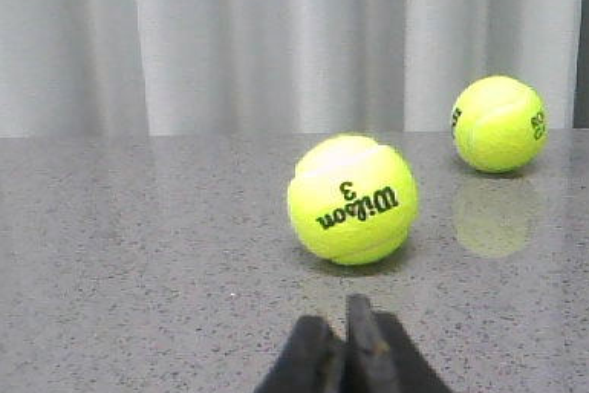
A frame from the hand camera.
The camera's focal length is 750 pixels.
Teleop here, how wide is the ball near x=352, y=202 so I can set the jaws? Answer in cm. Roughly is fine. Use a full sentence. The breadth of the ball near x=352, y=202 is about 6 cm.
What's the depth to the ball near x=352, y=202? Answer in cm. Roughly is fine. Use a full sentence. The ball near x=352, y=202 sits 36 cm from the camera.
